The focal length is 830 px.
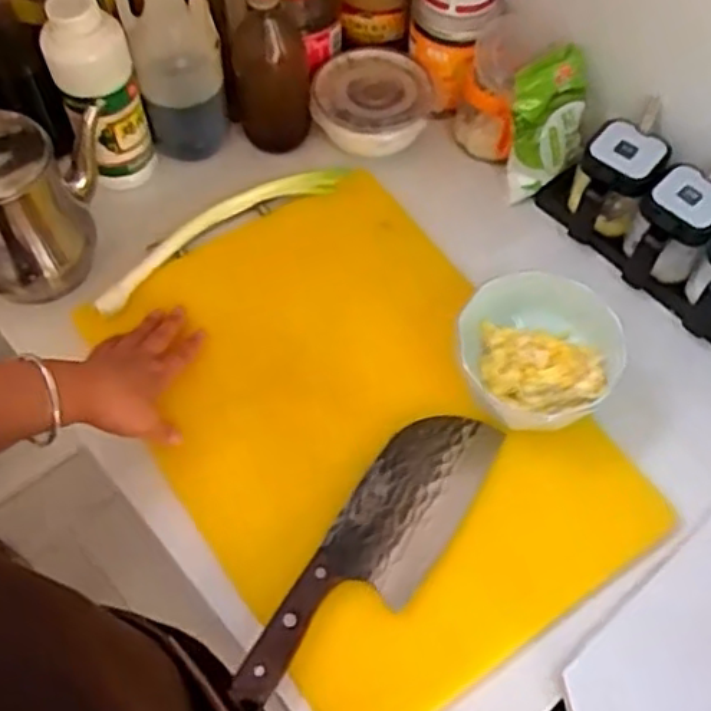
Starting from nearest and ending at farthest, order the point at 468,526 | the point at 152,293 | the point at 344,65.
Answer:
the point at 468,526 < the point at 152,293 < the point at 344,65

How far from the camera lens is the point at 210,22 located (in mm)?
781

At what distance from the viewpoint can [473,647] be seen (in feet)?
2.082

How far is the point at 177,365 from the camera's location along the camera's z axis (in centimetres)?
73.7

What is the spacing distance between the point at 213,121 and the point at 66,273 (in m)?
0.205

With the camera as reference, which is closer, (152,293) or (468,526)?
(468,526)

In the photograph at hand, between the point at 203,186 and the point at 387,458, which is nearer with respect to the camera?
the point at 387,458

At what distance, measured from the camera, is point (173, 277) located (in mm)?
809

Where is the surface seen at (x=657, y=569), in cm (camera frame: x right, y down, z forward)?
(24.5, 17.3, 66.4)

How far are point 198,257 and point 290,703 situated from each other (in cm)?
42.1

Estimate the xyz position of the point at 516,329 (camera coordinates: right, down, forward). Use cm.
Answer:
(14.3, -2.3, 72.7)

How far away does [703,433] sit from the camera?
2.425 ft

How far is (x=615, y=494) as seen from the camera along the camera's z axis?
0.695m

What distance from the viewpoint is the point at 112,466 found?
2.320 feet

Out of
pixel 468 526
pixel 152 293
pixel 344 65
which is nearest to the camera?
pixel 468 526

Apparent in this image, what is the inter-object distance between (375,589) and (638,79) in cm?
53.8

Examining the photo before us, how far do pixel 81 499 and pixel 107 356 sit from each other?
2.795ft

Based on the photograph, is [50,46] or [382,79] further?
[382,79]

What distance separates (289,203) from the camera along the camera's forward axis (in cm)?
84.7

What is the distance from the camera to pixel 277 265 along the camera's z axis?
32.18 inches

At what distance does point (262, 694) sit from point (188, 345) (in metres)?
0.306

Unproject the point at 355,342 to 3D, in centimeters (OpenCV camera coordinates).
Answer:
(0.1, -1.2, 78.2)

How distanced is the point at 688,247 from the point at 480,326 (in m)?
0.226
